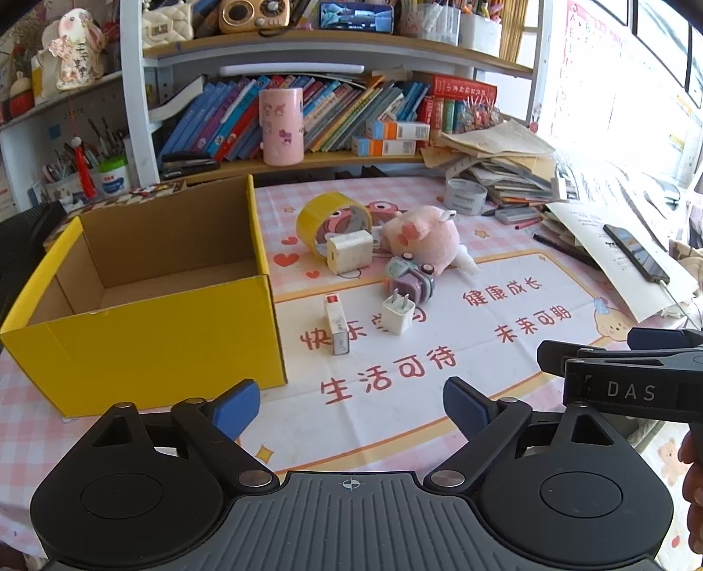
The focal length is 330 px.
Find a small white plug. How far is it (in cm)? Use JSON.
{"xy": [398, 313], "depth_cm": 31.2}
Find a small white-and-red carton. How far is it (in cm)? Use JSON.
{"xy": [336, 324], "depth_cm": 29.3}
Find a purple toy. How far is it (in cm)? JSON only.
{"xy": [411, 278], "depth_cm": 34.3}
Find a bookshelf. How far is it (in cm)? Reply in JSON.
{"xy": [308, 157], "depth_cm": 66.1}
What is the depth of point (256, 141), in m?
0.631
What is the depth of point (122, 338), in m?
0.186
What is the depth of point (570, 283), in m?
0.417
